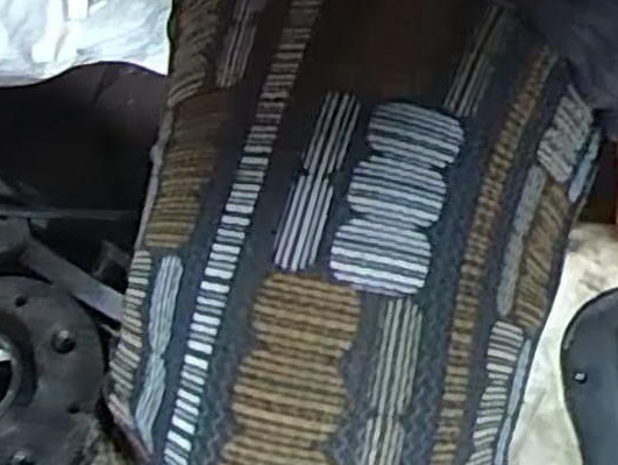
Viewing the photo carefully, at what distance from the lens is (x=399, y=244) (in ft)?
0.807

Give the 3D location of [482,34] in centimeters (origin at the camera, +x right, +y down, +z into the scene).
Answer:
(5.6, -6.3, 28.8)

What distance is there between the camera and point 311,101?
26.1cm

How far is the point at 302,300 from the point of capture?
0.765 feet

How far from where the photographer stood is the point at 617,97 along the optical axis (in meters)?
0.295

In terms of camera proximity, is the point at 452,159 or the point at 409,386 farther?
the point at 452,159

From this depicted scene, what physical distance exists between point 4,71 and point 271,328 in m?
0.546

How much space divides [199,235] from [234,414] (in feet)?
0.180

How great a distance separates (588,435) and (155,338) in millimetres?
232

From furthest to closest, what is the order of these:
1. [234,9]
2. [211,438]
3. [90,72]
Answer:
[90,72], [234,9], [211,438]

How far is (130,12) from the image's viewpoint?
2.353ft

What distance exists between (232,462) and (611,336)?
246mm

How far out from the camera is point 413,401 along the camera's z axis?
9.19 inches

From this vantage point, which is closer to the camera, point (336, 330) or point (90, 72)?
point (336, 330)

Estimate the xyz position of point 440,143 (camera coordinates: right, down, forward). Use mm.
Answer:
(39, -26, 263)

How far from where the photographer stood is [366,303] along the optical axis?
0.772ft

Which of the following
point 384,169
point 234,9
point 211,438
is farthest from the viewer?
point 234,9

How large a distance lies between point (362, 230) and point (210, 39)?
9.7 cm

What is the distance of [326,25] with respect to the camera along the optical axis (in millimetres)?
278

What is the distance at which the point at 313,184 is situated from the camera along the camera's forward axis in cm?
24.9

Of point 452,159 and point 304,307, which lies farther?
point 452,159

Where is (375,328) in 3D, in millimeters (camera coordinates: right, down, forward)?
(17, 25, 234)

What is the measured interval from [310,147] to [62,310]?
0.179 meters
